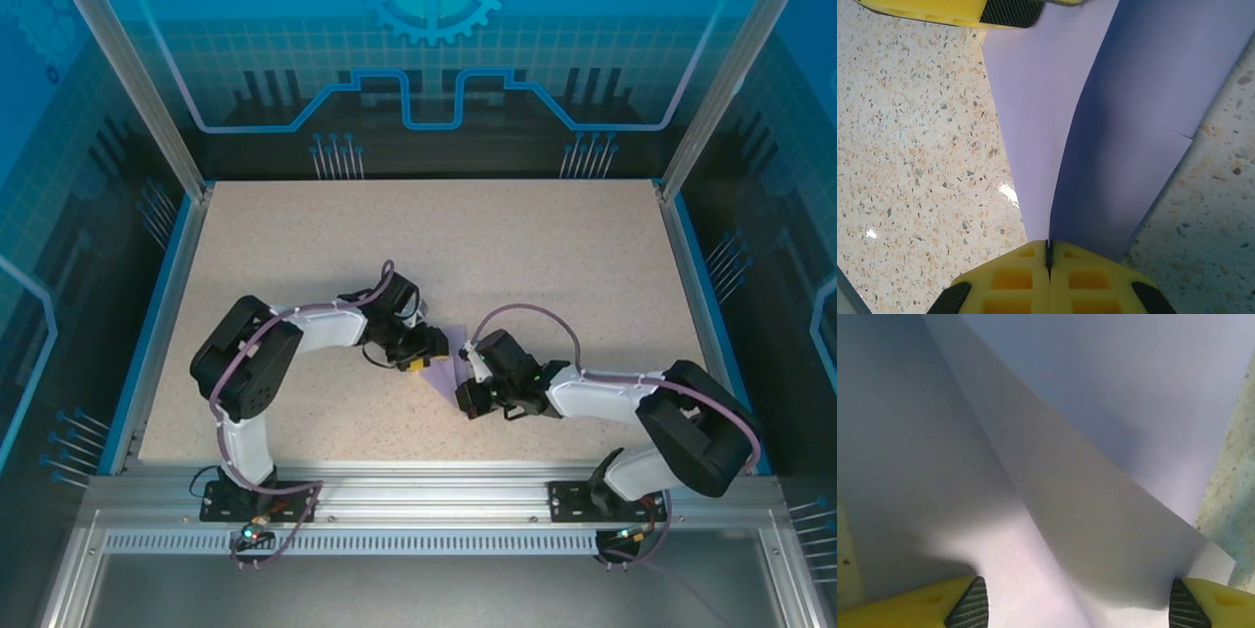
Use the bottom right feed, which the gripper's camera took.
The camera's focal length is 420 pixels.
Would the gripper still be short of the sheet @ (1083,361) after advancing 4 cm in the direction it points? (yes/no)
No
